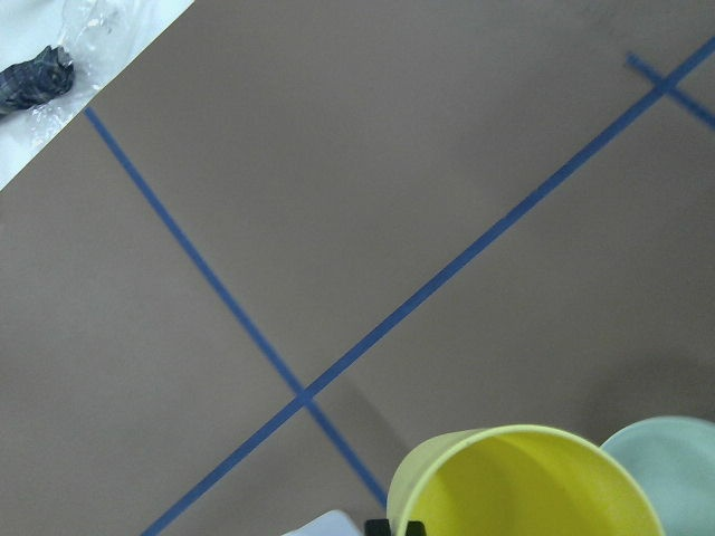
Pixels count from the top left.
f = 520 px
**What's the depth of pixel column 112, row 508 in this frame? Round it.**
Looks like 48cm.

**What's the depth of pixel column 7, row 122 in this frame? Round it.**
Looks like 71cm.

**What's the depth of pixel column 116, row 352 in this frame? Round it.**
Looks like 50cm.

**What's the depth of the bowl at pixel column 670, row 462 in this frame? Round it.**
Looks like 37cm.

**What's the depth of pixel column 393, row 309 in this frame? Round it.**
Looks like 44cm.

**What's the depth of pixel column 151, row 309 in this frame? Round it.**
Looks like 50cm.

